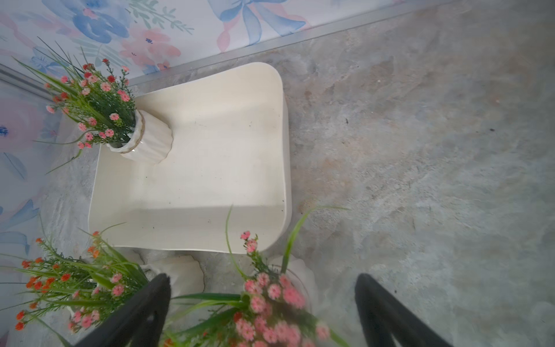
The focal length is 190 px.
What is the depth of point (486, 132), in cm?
25.2
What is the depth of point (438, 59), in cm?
28.7
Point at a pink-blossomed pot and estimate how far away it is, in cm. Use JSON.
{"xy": [147, 147], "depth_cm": 36.6}
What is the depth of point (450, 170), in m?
0.26
